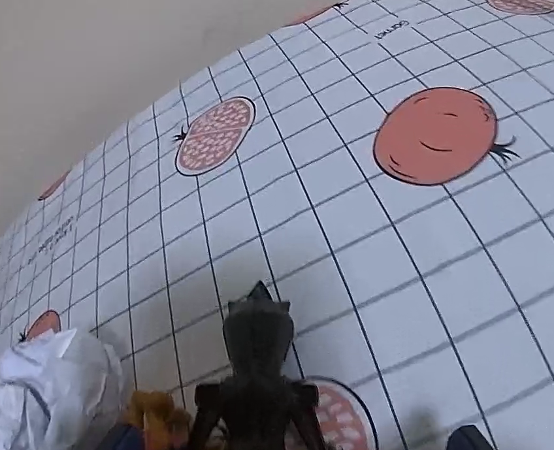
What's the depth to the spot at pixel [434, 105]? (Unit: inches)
7.4
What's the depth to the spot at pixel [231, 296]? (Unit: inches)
6.8
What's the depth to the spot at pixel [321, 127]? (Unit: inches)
8.2
